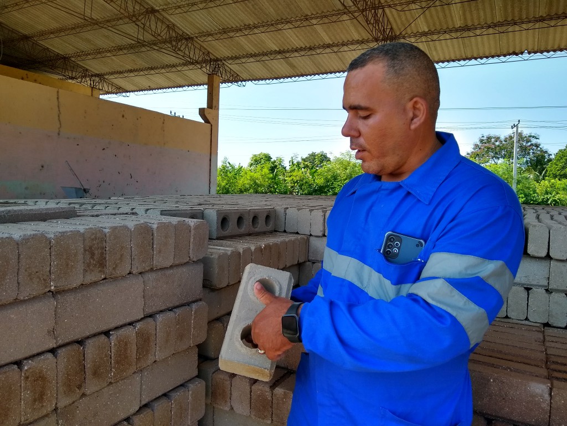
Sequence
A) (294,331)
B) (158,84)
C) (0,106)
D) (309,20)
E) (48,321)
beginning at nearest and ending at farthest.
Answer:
(294,331) → (48,321) → (0,106) → (309,20) → (158,84)

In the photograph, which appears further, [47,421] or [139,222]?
[139,222]

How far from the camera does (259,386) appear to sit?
2824mm

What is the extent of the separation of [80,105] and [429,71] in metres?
10.9

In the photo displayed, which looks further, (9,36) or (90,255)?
(9,36)

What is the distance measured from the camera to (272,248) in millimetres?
3732

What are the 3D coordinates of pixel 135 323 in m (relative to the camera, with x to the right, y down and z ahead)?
(-0.78, 0.58, 2.38)

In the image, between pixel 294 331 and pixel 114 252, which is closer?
pixel 294 331

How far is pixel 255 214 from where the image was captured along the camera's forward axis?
173 inches

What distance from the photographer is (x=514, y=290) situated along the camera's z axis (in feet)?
12.7

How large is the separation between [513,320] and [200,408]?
8.99 feet

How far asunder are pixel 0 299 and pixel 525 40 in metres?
13.2

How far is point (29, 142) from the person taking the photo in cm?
979

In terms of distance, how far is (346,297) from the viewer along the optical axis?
66.3 inches

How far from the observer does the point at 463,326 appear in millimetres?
1306

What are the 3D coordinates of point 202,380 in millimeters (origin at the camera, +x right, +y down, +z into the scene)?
(-520, 1077, 2914)

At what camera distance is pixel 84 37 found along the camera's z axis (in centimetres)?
1421

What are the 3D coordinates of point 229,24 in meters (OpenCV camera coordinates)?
(-1.44, -5.04, 12.08)

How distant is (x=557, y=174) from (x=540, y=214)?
27.7 metres

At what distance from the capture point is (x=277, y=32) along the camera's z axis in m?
12.4

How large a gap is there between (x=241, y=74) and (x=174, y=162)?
429 centimetres

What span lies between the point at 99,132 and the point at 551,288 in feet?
34.7

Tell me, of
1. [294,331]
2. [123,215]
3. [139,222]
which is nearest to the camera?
[294,331]
